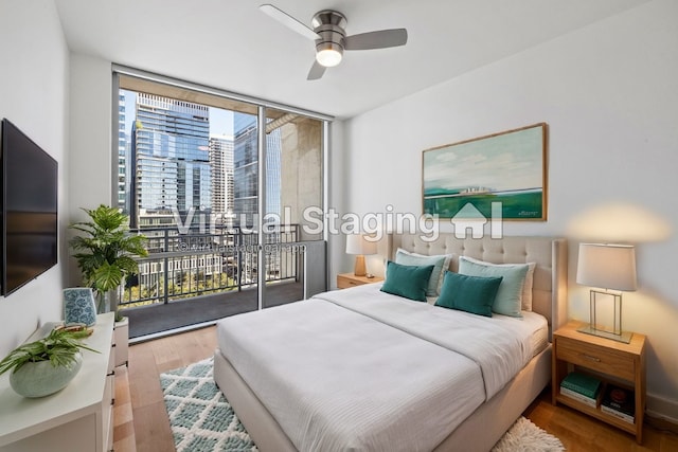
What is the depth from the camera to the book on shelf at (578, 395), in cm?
209.8
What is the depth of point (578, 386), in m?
2.14
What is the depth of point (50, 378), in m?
1.19
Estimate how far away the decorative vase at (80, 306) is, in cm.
201.6
